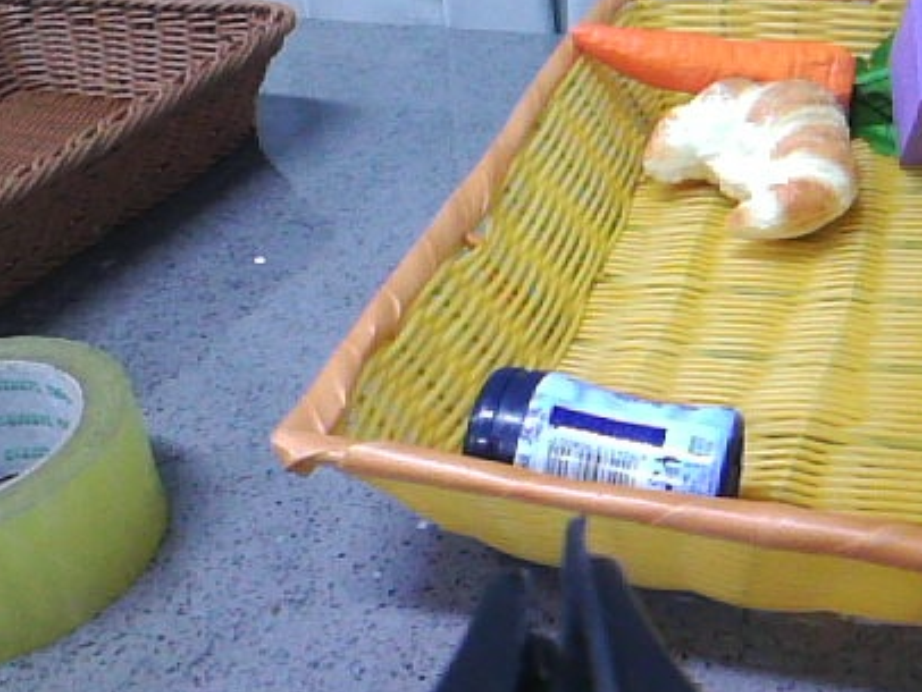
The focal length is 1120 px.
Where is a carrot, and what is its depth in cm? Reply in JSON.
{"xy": [675, 60], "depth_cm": 52.6}
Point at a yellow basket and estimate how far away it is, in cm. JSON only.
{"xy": [914, 350], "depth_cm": 42.3}
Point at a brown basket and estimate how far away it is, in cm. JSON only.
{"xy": [5, 123], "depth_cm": 66.7}
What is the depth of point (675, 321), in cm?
45.0
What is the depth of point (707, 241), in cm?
49.8
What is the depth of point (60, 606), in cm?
33.9
